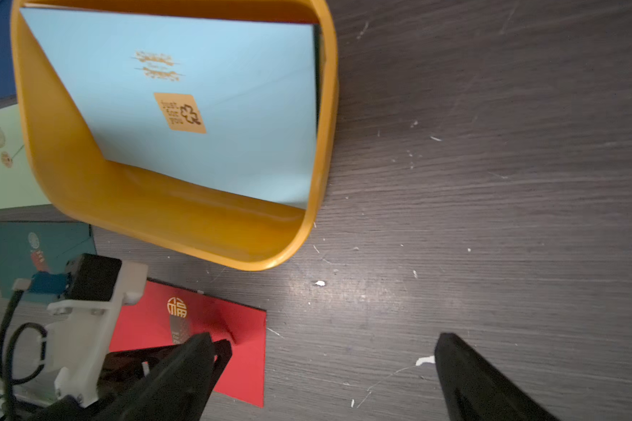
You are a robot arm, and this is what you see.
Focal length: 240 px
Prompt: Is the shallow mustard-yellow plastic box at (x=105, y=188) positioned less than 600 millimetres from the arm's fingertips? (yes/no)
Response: Yes

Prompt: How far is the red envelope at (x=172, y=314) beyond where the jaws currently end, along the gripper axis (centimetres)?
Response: 13.5 centimetres

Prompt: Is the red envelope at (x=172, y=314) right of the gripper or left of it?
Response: Left

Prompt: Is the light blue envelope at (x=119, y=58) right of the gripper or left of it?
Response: Left

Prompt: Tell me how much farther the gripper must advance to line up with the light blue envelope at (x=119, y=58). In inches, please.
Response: 4.6 inches

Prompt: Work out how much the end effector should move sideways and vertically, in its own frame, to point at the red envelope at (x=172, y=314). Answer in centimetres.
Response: Left: 18.7 centimetres, down: 14.2 centimetres

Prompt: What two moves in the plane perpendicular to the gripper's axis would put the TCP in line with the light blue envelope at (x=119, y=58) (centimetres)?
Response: Left: 14.0 centimetres, up: 9.9 centimetres

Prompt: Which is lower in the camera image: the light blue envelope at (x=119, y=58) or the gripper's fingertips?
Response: The gripper's fingertips

